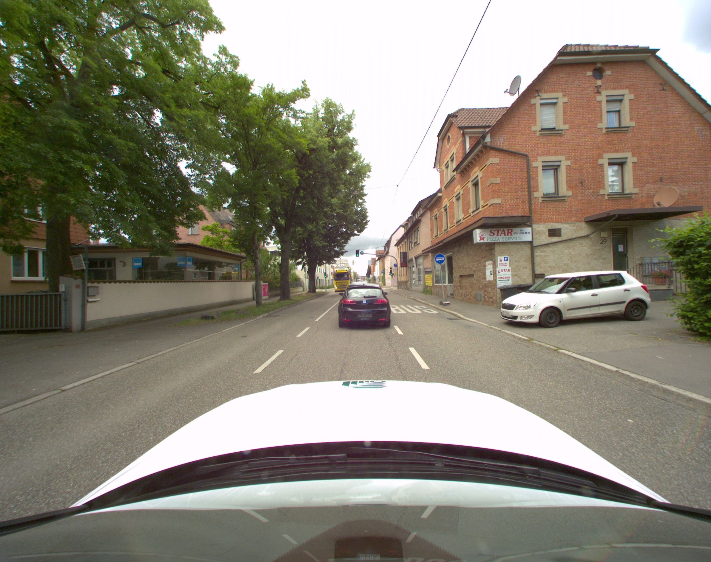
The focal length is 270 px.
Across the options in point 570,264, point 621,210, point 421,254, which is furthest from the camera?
point 421,254

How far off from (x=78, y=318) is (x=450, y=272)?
19.1 meters

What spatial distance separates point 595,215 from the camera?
37.8 ft

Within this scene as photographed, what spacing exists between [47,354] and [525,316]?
40.9 feet

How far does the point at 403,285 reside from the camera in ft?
129

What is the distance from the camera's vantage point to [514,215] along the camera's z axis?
12060 millimetres

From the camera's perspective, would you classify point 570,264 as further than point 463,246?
No

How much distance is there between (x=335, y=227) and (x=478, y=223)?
22442 millimetres

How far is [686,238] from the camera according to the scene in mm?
5572

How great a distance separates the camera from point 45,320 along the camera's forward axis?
8.91 metres

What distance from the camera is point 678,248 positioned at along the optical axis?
18.6 feet

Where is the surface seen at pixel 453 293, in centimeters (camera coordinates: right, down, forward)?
(646, 96, 1855)

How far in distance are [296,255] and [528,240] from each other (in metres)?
23.9

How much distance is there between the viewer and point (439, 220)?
20.7 metres

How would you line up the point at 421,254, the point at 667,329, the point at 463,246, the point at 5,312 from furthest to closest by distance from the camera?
the point at 421,254
the point at 463,246
the point at 5,312
the point at 667,329

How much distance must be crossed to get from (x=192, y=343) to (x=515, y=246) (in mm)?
13007

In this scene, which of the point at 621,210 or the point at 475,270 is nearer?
the point at 621,210

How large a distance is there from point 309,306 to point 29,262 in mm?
16170

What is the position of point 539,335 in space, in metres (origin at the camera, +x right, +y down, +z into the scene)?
(4.56, 1.40, 6.77)

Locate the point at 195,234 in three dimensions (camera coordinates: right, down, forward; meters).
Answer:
(-20.32, -5.46, 32.72)

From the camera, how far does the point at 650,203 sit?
477 inches

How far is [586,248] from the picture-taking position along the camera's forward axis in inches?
474

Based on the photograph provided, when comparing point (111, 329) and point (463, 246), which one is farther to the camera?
point (463, 246)
